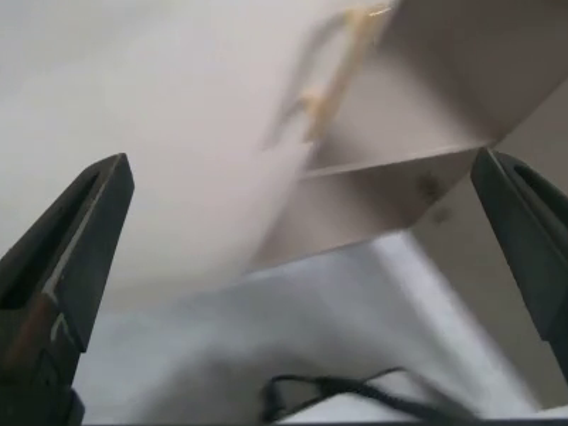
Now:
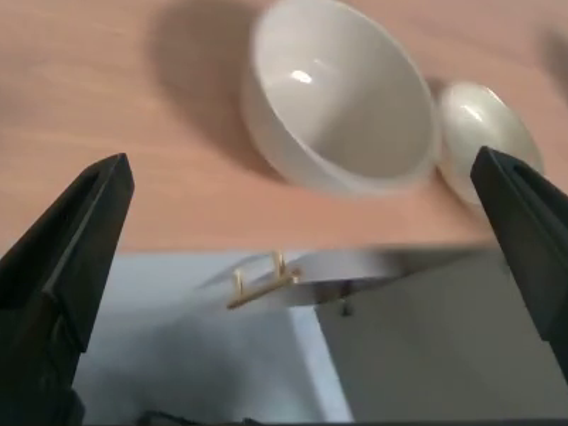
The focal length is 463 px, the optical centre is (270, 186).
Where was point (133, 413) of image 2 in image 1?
[242, 379]
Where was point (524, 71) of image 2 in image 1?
out of view
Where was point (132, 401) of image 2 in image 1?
[237, 367]
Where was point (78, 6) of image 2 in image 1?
out of view
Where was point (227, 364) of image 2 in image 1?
[327, 314]
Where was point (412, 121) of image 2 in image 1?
out of view
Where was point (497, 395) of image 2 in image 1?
out of view
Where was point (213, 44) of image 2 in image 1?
out of view
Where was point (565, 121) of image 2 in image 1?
out of view
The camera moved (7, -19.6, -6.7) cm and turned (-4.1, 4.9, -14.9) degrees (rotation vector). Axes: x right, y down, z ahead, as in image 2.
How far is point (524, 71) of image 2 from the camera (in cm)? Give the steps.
In image 1: out of view, so can't triangulate
Depth ≈ 53.7 cm
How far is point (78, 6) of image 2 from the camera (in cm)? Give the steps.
In image 1: out of view, so can't triangulate
Depth ≈ 28.0 cm
